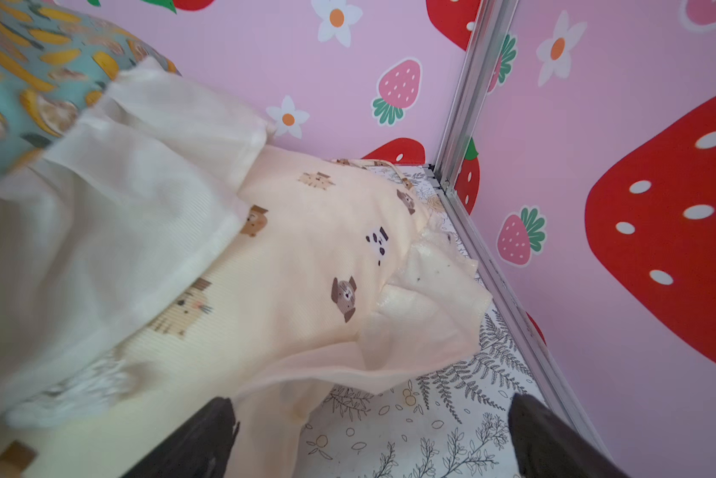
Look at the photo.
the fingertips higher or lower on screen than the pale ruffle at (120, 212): Lower.
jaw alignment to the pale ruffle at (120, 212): Left: 11.4 cm, up: 4.6 cm.
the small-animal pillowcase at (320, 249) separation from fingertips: 11.8 cm.
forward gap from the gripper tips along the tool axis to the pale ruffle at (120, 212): 6.0 cm.
